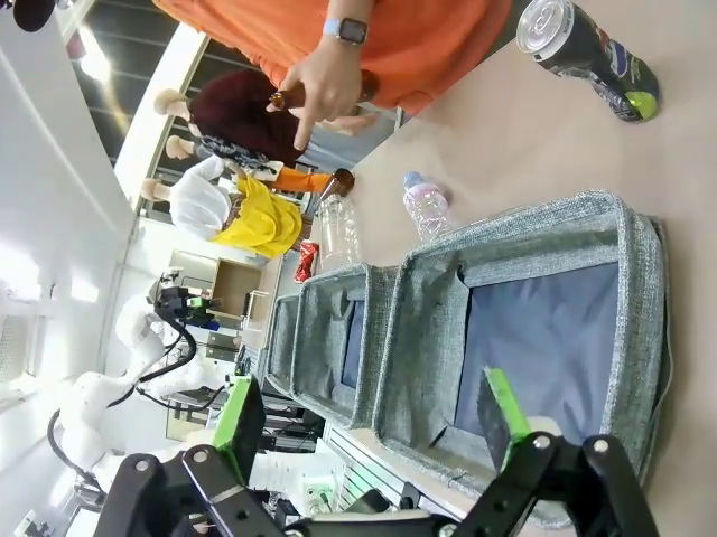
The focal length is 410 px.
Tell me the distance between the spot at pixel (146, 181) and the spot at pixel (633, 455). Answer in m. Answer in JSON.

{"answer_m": 2.73}

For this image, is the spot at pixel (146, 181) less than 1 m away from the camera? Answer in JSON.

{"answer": false}

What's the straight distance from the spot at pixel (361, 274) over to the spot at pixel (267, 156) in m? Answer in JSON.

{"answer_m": 1.86}

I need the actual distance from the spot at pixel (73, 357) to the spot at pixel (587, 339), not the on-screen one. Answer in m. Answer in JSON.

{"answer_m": 4.83}

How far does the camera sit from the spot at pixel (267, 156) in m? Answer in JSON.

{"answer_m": 2.23}

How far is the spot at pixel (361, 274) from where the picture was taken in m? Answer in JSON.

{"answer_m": 0.59}

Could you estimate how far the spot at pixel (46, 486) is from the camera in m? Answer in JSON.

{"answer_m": 2.67}

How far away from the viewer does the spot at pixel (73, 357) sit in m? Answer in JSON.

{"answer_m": 3.66}

